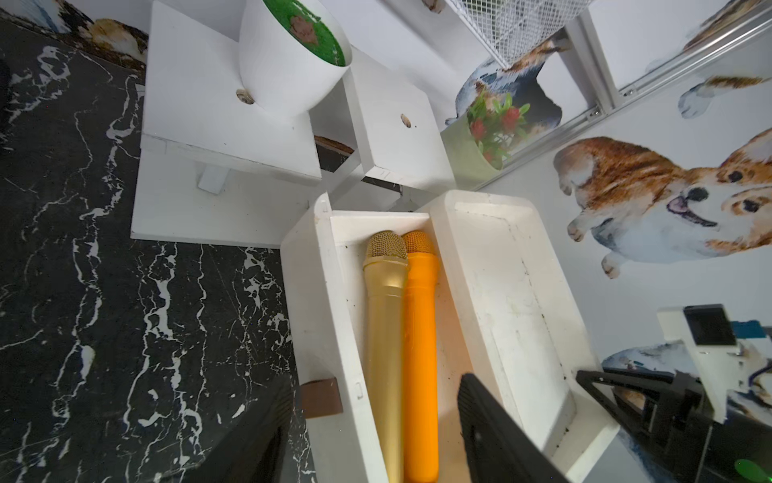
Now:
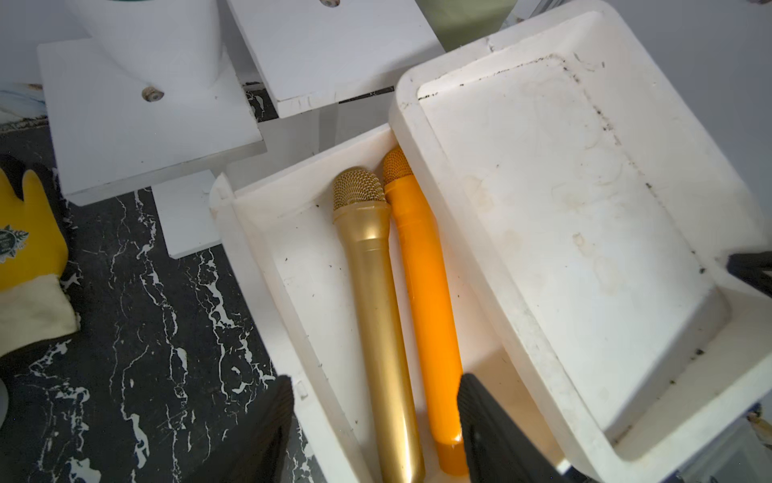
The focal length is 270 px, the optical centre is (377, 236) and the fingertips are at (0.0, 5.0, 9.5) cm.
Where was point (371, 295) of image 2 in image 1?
[387, 333]
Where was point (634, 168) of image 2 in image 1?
[537, 302]
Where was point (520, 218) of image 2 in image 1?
[494, 308]
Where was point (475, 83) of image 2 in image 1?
[474, 215]
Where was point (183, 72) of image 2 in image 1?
[282, 98]
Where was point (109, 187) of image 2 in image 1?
[187, 149]
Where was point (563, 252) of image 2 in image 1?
[512, 339]
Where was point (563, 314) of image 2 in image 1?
[512, 381]
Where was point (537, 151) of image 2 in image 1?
[500, 270]
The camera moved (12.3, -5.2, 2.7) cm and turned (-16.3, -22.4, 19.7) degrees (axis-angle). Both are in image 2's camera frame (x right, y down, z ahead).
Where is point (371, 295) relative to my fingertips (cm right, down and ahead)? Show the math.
In image 1: (387, 333)
Lens distortion: small
Without the rotation = (387, 333) rotated by (16.3, 22.4, -19.7) degrees = (517, 231)
Disparity in x = 517 − 371 = 146 px
Pixels from centre = 517 − 377 = 140 px
Depth = (focal length × move right − pixels from centre × move ahead) / disparity = (270 × 12.3 − 140 × 2.7) / 146 = (3321 − 378) / 146 = 2943 / 146 = 20.2 cm
Right of the camera ≈ -0.5 cm
Down from the camera ≈ 4.1 cm
Offset = (right, down, depth) − fingertips = (-0.5, 4.1, 20.2) − (0.0, 5.0, 9.5) = (-0.5, -0.9, 10.7) cm
Between the fingers? no
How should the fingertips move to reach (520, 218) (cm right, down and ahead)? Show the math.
In image 1: (494, 308)
Lens distortion: small
Without the rotation = (494, 308) rotated by (16.3, 22.4, -19.7) degrees = (660, 162)
Disparity in x = 660 − 520 = 140 px
Pixels from centre = 660 − 377 = 283 px
Depth = (focal length × move right − pixels from centre × move ahead) / disparity = (270 × 12.3 − 283 × 2.7) / 140 = (3321 − 764.1) / 140 = 2556.9 / 140 = 18.3 cm
Right of the camera = (x − centre x) × depth / focal length = (520 − 377) × 18.3 / 270 = 9.7 cm
Down from the camera = (y − centre y) × depth / focal length = (218 − 236) × 18.3 / 270 = -1.2 cm
Offset = (right, down, depth) − fingertips = (9.7, -1.2, 18.3) − (0.0, 5.0, 9.5) = (9.7, -6.2, 8.8) cm
Between the fingers? no
